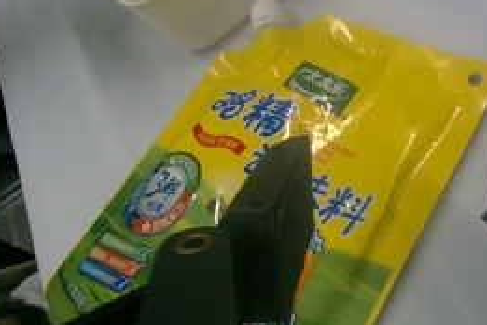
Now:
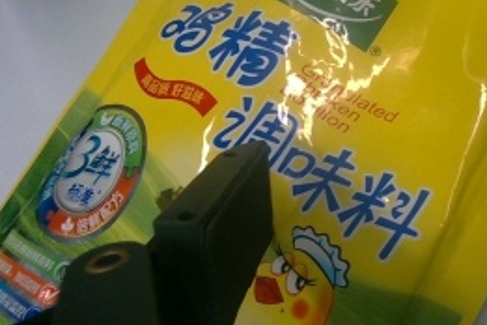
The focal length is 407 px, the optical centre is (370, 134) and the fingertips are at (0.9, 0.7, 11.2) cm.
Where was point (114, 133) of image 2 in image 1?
[179, 169]
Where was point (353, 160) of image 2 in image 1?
[329, 180]
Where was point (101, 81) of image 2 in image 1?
[168, 138]
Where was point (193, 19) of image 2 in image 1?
[232, 99]
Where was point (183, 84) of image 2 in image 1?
[225, 138]
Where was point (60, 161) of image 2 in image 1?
[139, 189]
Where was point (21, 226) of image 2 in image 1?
[113, 229]
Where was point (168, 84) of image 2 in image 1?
[215, 138]
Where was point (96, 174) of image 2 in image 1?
[166, 194]
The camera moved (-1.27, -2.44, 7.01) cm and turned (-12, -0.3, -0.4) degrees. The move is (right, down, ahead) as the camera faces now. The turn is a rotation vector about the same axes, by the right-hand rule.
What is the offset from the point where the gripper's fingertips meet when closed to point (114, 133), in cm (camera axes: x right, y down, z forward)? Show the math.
Match in image 1: (179, 169)
Lens distortion: small
Corrected for the turn = (179, 169) rotated by (12, 0.3, 0.4) degrees = (181, 82)
Shift in x = 181 - 114 = 67 px
Pixels from centre = 181 - 370 = -189 px
Depth = (focal length * move right - pixels from centre * move ahead) / shift = (407 * (-1.27) - (-189) * 7.01) / 67 = (-516.89 - (-1324.89)) / 67 = 808 / 67 = 12.1 cm
Right of the camera = (x - centre x) * depth / focal length = (114 - 370) * 12.1 / 407 = -7.6 cm
Down from the camera = (y - centre y) * depth / focal length = (133 - 134) * 12.1 / 407 = 0.0 cm
From the fingertips = (right, down, depth) - fingertips = (-7.6, 0.0, 12.1) - (0.9, 0.7, 11.2) = (-8.5, -0.7, 0.9) cm
Would the fingertips close on that exact spot? no
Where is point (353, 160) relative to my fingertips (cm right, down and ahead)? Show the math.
Match in image 1: (329, 180)
Lens distortion: small
Corrected for the turn = (329, 180) rotated by (12, 0.3, 0.4) degrees = (331, 94)
Shift in y = 94 - 160 = -66 px
Pixels from centre = 94 - 134 = -40 px
Depth = (focal length * move down - pixels from centre * move ahead) / shift = (407 * (-2.44) - (-40) * 7.01) / (-66) = (-993.08 - (-280.4)) / (-66) = -712.68 / (-66) = 10.8 cm
Right of the camera = (x - centre x) * depth / focal length = (353 - 370) * 10.8 / 407 = -0.5 cm
Down from the camera = (y - centre y) * depth / focal length = (160 - 134) * 10.8 / 407 = 0.7 cm
From the fingertips = (right, down, depth) - fingertips = (-0.5, 0.7, 10.8) - (0.9, 0.7, 11.2) = (-1.4, 0.0, -0.4) cm
Would the fingertips close on that exact spot? yes
